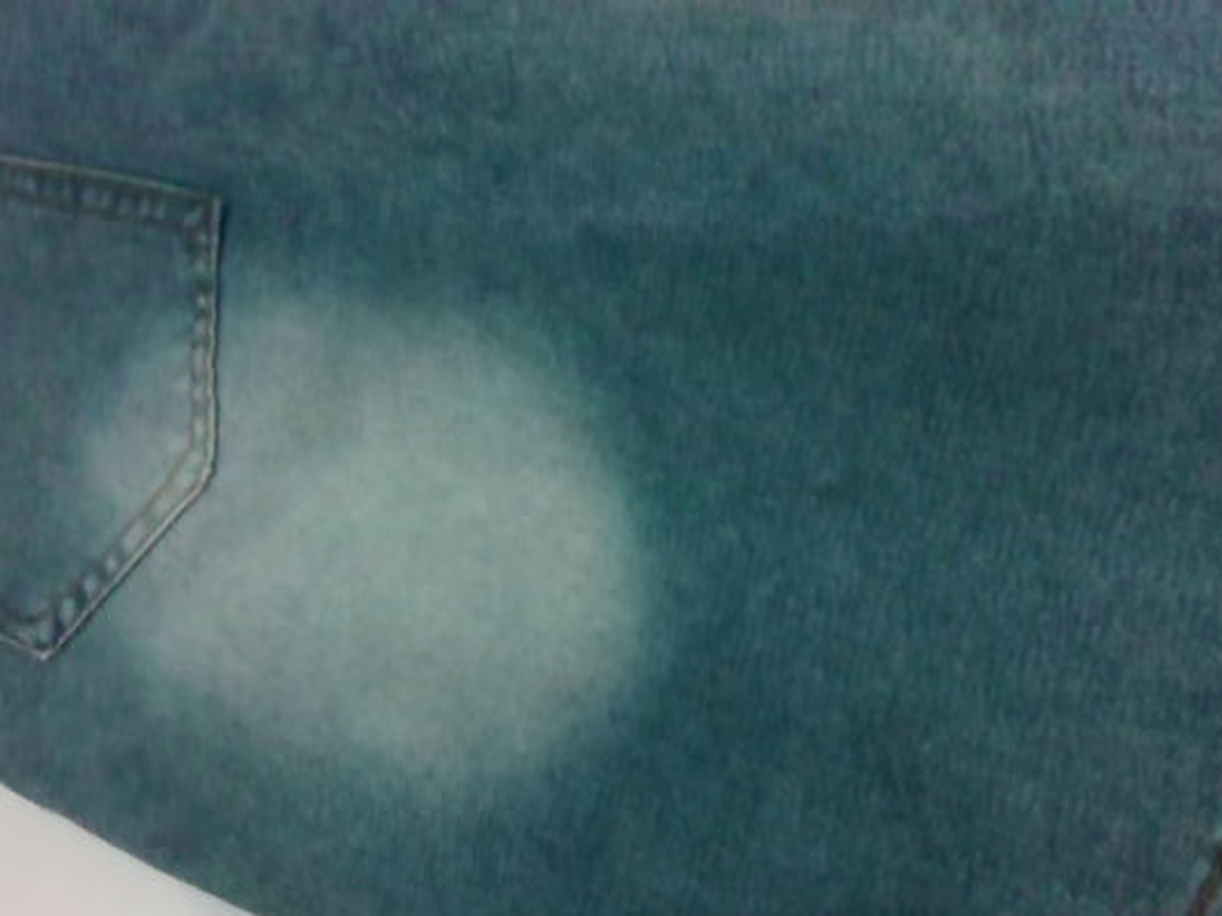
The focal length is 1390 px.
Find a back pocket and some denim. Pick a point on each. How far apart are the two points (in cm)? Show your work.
Back pocket: pixel (72, 277), depth ≈ 34.8 cm
Denim: pixel (700, 528), depth ≈ 25.1 cm
Difference in the image plane ≈ 16.7 cm
Depth difference = 34.8 - 25.1 = 9.7 cm
Straight-line distance = √(difference in the image plane² + depth difference²) = √(16.7² + 9.7²) = 19.3 cm
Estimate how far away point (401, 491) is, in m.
0.286
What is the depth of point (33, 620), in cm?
33.3
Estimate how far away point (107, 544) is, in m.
0.324
